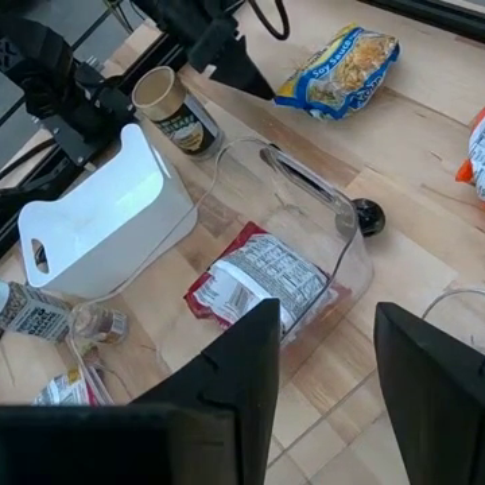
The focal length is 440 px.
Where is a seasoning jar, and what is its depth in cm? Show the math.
Position in the image: (28, 311)
Edge pixels: (14, 330), (25, 285)
Size in pixels = √((25 - 14)² + (330 - 285)²) = 46 px
Physical size ≈ 5.2 cm
Depth = focal length · physical size / size in pixels = 440 · 5.2 / 46 = 49.7 cm
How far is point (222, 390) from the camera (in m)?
0.061
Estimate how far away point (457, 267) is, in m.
0.393
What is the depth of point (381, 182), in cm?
45.9
